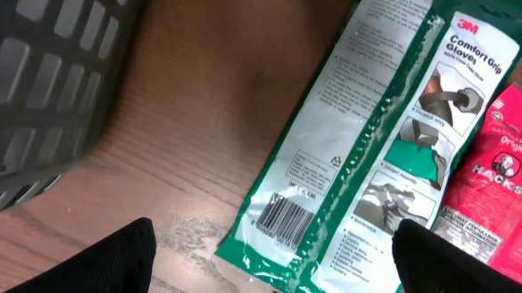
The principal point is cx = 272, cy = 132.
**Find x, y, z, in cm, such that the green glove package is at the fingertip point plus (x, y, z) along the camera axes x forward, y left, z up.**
(13.0, -12.9, 11.1)

